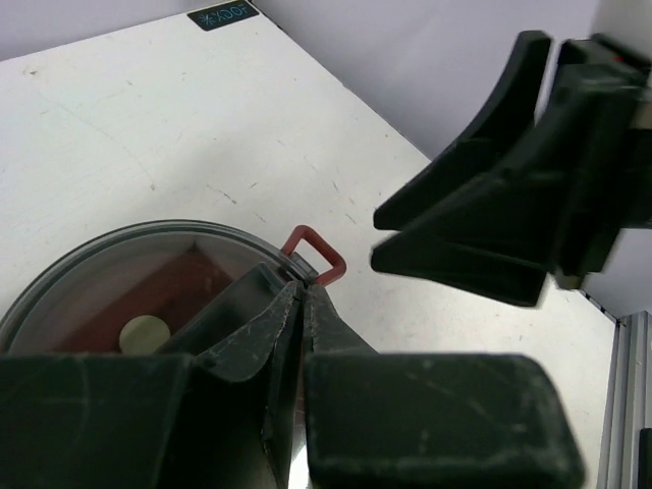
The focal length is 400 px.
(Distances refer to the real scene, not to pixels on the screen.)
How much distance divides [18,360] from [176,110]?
0.428m

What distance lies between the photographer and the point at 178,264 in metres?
0.191

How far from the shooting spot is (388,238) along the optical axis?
19.7 centimetres

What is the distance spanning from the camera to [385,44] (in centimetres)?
54.7

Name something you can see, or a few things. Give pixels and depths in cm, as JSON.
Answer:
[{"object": "lid", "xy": [123, 265], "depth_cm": 17.7}]

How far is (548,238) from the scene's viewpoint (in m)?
0.166

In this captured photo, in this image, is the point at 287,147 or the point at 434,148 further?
the point at 434,148

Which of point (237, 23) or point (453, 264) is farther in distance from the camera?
point (237, 23)

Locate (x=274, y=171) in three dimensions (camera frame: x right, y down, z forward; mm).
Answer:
(-47, -82, 430)

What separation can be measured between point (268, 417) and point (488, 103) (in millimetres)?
184

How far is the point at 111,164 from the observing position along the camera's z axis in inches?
13.95

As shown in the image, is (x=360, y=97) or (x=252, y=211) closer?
(x=252, y=211)

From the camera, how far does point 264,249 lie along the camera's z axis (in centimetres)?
20.0

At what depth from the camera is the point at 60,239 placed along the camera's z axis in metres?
0.306

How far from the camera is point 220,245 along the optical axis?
0.644ft

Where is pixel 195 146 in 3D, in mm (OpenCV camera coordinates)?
(-125, -103, 403)

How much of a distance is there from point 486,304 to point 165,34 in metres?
0.490

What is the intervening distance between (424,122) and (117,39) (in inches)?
15.93
